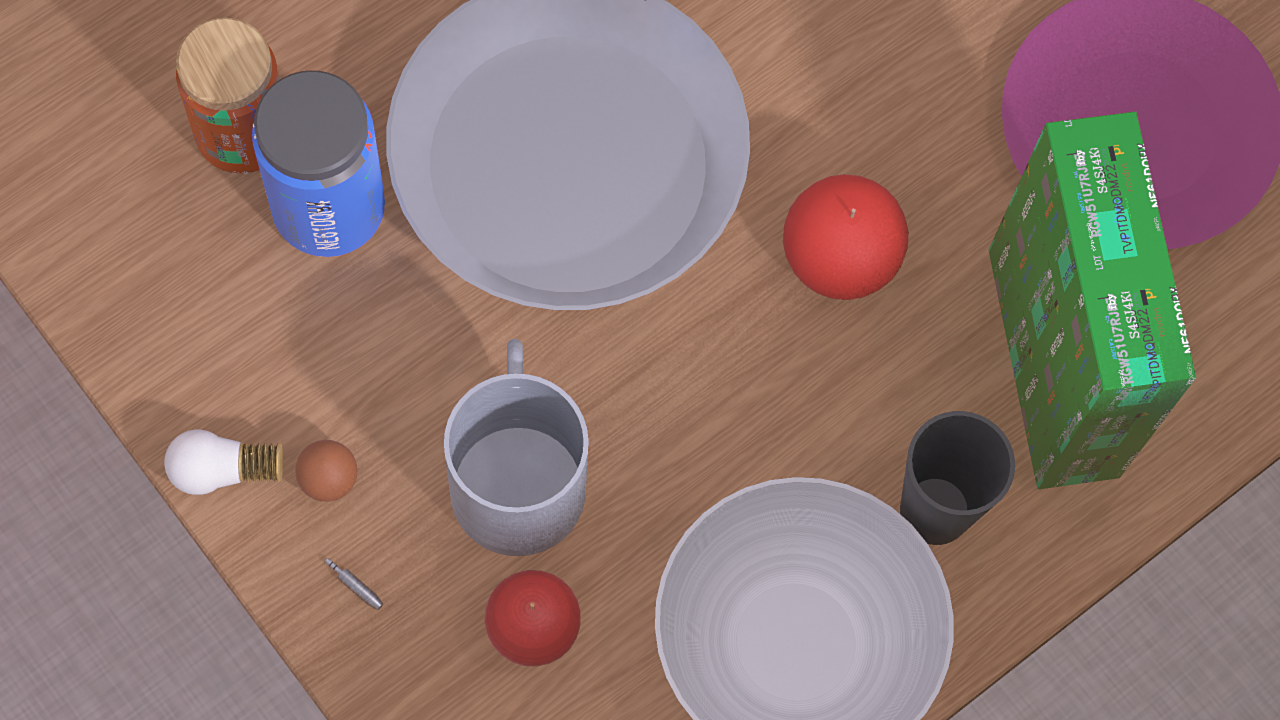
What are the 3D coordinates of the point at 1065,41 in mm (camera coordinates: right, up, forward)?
(292, 218, 1820)

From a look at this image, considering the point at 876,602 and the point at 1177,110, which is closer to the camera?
the point at 876,602

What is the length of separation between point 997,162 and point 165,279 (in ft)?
1.852

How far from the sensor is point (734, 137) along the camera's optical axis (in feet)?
5.793

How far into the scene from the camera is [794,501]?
5.512ft

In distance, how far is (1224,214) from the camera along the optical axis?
1.780m

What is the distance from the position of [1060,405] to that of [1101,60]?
307 mm

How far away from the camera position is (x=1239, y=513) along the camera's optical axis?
2502 millimetres

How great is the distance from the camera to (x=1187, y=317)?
1774 millimetres

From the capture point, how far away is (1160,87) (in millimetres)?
1821

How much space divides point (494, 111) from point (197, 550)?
31.72 inches

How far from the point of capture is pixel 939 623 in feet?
5.418

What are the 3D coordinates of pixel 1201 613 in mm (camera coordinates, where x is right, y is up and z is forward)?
(522, -236, 2471)

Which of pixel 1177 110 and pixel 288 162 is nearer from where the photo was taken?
pixel 288 162

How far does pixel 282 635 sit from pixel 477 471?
16.3 cm

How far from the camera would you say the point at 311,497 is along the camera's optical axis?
1.694 metres
